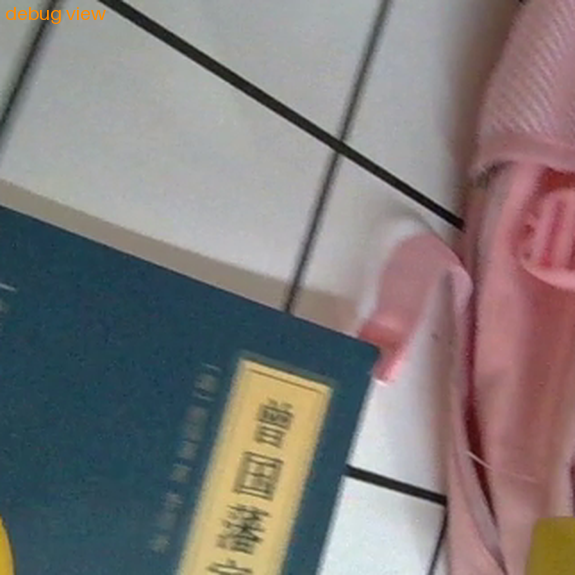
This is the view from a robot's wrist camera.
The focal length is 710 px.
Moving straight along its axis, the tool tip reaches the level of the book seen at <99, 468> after 7 centimeters.
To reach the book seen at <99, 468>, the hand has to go left.
